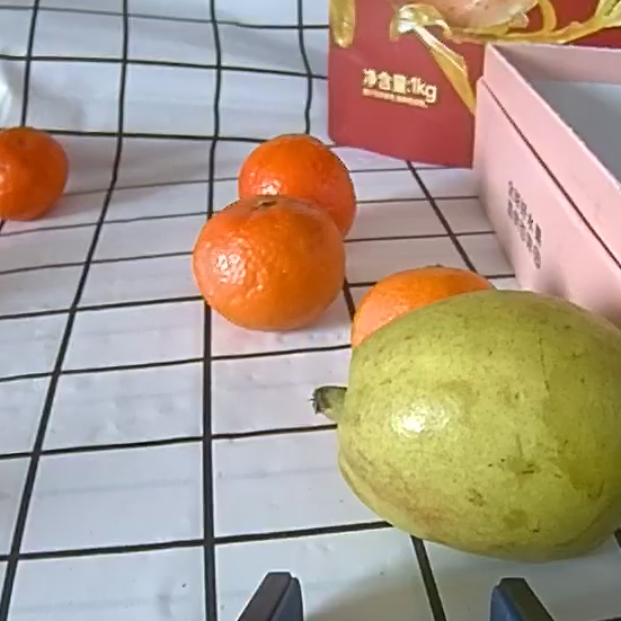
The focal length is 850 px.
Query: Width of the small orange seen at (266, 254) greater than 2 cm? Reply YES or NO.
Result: YES
